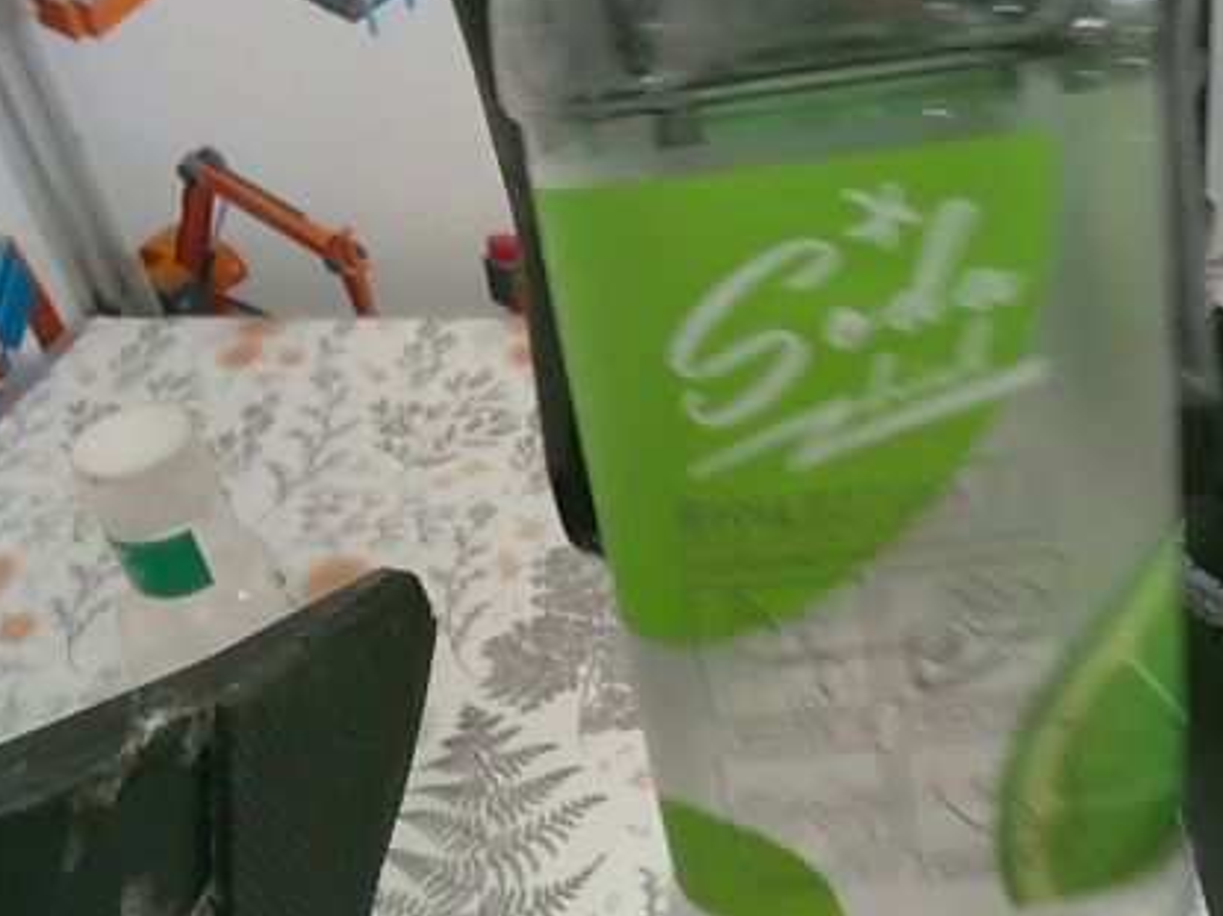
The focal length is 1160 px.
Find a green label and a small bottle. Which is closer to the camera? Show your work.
Green label: pixel (841, 372), depth ≈ 8.2 cm
Small bottle: pixel (172, 569), depth ≈ 39.7 cm
Compare the depths: 8.2 < 39.7
Answer: green label
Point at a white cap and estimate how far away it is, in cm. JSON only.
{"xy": [137, 446], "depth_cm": 38.0}
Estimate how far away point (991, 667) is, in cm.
9.0
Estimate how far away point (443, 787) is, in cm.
51.2
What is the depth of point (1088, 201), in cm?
8.1
